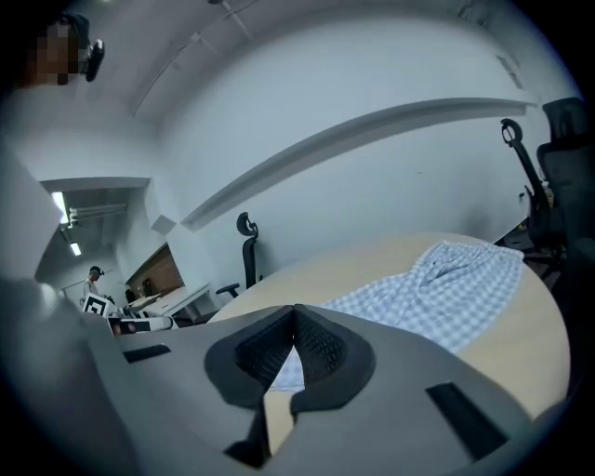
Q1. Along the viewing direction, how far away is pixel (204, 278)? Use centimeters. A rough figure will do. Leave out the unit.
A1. 144

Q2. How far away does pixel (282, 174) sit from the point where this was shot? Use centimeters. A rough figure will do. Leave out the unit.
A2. 109

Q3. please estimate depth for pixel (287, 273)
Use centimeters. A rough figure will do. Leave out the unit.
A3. 71

